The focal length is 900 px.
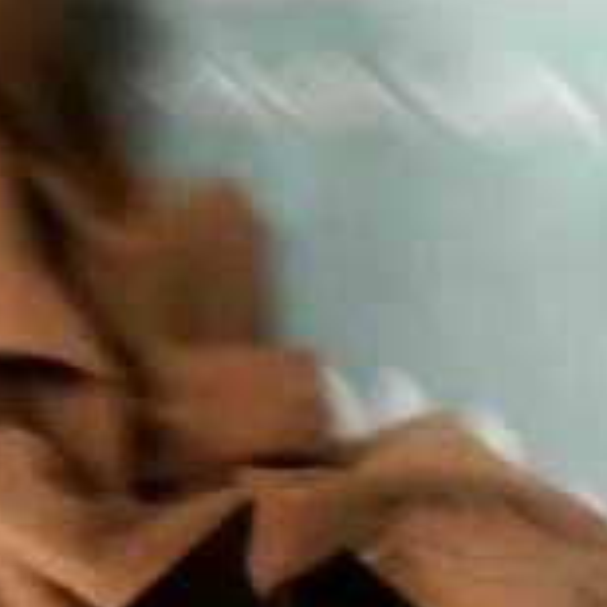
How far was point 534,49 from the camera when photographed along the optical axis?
155 mm

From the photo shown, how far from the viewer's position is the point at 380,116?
177 mm

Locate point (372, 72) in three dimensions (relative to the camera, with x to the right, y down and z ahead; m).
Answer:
(0.013, -0.044, 0.175)

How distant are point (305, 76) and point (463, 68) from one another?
0.113 ft

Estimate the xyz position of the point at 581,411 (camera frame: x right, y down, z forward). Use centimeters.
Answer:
(5.1, 2.0, 17.0)

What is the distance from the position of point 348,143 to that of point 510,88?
0.117 ft

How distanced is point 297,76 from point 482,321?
0.061m

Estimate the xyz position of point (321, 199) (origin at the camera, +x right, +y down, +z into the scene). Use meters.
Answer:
(0.004, -0.022, 0.191)

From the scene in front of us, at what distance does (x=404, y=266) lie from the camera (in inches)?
7.24

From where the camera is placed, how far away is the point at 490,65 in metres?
0.161

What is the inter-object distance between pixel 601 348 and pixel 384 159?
0.178 feet

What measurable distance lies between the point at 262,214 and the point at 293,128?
0.071 ft

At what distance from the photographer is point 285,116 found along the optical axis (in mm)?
190

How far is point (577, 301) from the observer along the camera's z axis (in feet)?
0.532

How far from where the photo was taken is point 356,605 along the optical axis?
0.453 ft

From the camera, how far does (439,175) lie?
6.82 inches

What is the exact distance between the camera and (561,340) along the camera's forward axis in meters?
0.167
